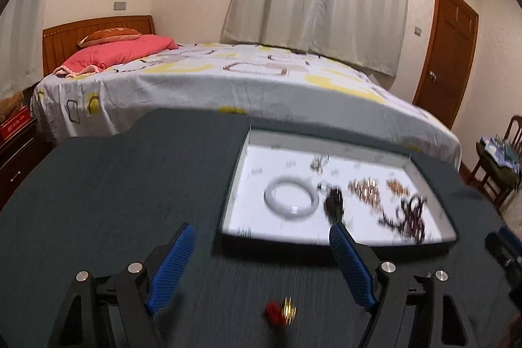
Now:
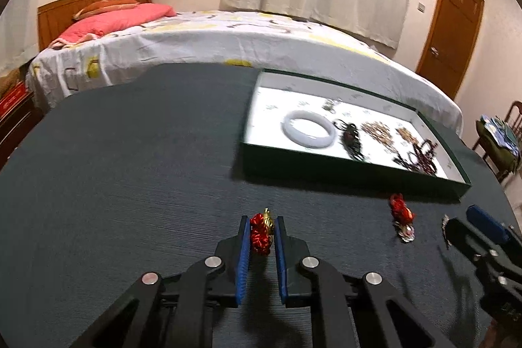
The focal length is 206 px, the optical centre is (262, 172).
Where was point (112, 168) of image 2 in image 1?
[106, 234]
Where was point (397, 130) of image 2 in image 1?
[387, 182]
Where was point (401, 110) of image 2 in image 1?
[394, 158]
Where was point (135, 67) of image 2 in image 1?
[133, 108]
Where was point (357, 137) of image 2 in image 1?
[340, 204]
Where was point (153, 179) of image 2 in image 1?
[143, 251]
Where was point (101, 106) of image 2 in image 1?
[97, 159]
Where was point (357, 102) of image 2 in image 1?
[348, 155]
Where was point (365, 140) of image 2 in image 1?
[350, 202]
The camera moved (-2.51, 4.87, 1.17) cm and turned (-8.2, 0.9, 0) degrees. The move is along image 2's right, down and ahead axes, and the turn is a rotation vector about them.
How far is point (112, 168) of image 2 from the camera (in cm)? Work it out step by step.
Match in image 1: (106, 234)
Lens distortion: too large to triangulate
Depth by eye ~ 17.1 cm
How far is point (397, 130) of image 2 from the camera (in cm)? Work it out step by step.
Match in image 1: (387, 182)
Lens distortion: too large to triangulate
Depth by eye ~ 30.2 cm
